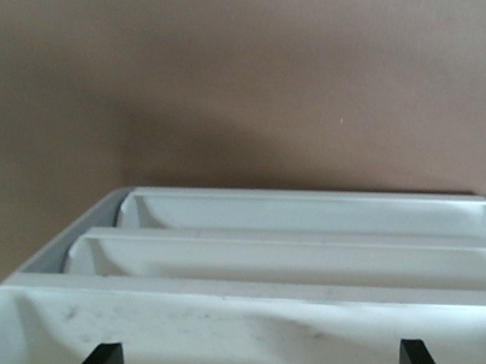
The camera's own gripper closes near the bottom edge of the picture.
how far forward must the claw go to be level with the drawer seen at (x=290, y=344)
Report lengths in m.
0.036 metres ahead.
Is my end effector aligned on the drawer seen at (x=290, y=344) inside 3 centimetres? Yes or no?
Yes.
